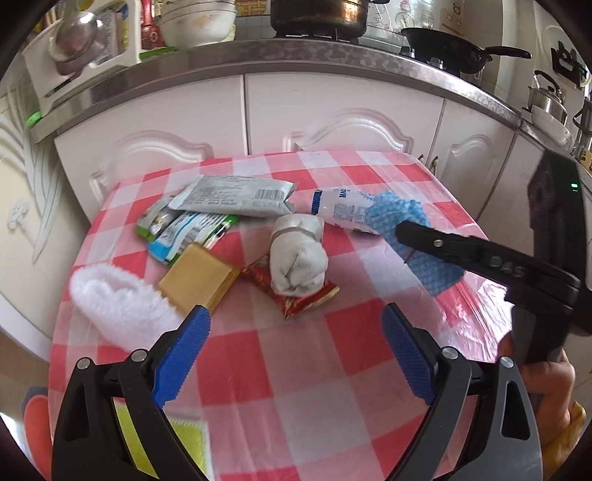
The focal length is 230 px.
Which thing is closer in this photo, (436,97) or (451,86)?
(451,86)

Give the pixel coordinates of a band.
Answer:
[290,230]

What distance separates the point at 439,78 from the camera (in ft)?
0.939

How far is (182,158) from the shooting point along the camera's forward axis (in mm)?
346

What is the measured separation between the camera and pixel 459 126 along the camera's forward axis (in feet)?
1.297

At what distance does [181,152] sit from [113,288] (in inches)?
11.63

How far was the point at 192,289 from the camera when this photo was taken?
0.180 m

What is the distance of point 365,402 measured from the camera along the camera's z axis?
134 millimetres

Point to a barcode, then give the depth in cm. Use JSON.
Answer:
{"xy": [269, 195], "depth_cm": 24.4}

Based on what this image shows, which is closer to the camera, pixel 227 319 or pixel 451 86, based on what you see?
pixel 227 319

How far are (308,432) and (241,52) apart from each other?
0.423m

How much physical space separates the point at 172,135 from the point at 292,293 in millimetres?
336

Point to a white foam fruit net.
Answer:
(118, 307)

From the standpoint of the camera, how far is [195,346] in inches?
3.52

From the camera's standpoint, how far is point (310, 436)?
0.117m

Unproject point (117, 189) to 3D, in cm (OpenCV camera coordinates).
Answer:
(-32.9, -10.0, 30.9)

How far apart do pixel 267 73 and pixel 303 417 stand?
41.9cm

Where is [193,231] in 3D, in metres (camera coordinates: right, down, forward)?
(-0.107, -0.014, 0.218)

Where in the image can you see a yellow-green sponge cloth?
[187, 443]

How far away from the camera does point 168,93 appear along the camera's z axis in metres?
0.255

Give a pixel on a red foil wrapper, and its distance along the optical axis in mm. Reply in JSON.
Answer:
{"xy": [299, 300], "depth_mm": 173}

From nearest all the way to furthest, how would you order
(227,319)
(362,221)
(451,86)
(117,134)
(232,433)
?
1. (232,433)
2. (227,319)
3. (362,221)
4. (117,134)
5. (451,86)
